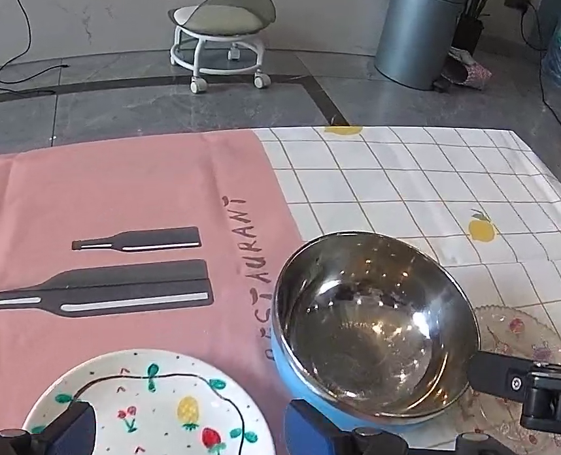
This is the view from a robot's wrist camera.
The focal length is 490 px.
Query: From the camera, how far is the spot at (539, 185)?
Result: 56.4 centimetres.
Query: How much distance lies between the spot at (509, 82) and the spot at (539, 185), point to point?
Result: 170.0 centimetres.
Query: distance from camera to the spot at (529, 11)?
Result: 209.5 centimetres.
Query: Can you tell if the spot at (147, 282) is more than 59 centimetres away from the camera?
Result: No.
